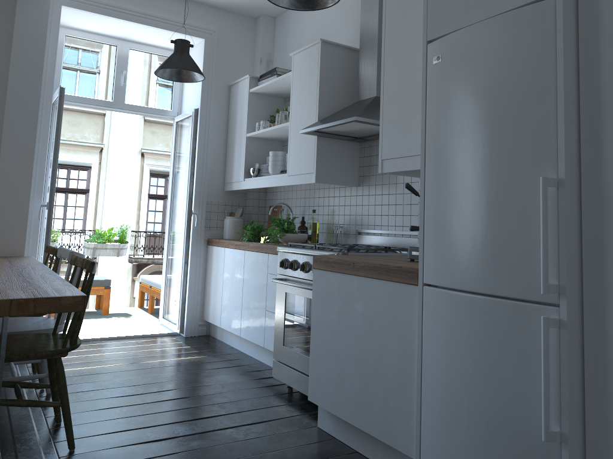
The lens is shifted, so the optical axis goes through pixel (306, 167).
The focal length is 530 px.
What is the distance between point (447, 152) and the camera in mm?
2024

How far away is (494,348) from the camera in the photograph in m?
1.75

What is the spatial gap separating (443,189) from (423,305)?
1.53 ft

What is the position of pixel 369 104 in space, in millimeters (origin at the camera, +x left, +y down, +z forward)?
(-394, -391, 3323)

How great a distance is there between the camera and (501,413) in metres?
1.71

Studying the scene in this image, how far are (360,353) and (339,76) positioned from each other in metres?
2.11

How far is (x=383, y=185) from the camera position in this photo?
143 inches

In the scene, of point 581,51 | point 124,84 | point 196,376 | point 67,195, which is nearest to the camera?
point 581,51

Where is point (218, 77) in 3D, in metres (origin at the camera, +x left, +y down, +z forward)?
(0.85, -0.86, 5.08)

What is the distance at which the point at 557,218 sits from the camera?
1.64m

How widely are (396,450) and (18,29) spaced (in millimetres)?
3853

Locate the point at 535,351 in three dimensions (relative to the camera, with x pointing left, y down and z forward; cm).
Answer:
(-71, 58, 164)

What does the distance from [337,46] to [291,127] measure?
69 centimetres

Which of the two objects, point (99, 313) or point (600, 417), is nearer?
point (600, 417)

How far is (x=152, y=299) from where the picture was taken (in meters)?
5.82

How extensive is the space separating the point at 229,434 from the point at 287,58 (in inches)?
133

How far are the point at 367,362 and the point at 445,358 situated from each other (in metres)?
0.49

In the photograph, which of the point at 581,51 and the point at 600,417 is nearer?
the point at 600,417

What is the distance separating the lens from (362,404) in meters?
2.33

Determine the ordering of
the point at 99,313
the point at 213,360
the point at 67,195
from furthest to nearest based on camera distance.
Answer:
the point at 67,195
the point at 99,313
the point at 213,360

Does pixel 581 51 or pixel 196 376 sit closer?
pixel 581 51

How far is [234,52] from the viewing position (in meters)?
5.19

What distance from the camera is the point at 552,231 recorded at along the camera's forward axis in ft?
5.39
